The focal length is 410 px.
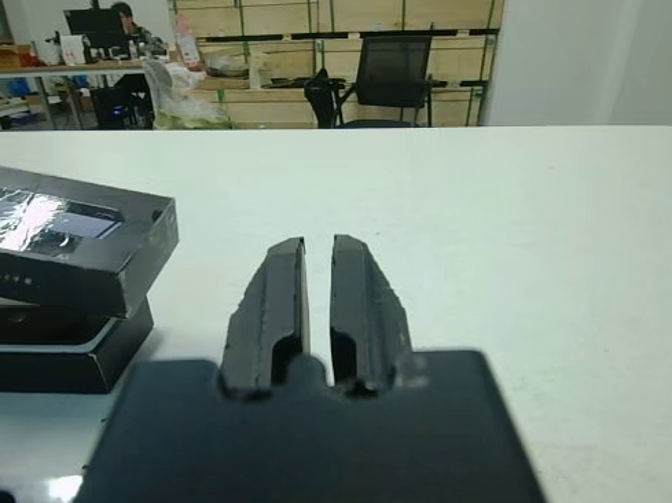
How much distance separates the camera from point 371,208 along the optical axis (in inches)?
14.07

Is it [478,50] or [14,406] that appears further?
[478,50]

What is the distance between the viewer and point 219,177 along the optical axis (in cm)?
44.1

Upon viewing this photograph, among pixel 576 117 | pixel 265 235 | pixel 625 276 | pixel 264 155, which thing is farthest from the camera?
pixel 576 117

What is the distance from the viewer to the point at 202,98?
8.594 ft

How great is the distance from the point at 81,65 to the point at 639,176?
4.017 metres

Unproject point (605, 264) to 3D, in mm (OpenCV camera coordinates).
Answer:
(172, 9, 268)

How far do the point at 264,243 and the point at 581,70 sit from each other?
106.00 inches

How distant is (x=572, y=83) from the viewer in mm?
2388

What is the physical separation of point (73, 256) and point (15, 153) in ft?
1.822

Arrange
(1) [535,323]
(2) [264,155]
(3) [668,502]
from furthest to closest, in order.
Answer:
(2) [264,155], (1) [535,323], (3) [668,502]

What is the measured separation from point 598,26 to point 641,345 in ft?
8.919

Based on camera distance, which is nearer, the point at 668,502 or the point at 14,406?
the point at 668,502

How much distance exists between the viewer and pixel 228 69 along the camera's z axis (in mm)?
2907

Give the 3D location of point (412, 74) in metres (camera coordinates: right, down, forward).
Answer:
(0.424, -0.977, 2.313)

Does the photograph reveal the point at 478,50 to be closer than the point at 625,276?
No

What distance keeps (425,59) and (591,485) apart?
2.457 m

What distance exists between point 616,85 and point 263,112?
6.780 feet

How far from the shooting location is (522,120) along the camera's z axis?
250.9 cm

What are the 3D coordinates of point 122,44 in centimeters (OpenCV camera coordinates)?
(-196.2, -190.5, 372.8)

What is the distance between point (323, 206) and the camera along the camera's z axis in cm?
36.2

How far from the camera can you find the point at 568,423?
0.518ft

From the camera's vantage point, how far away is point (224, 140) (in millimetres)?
599
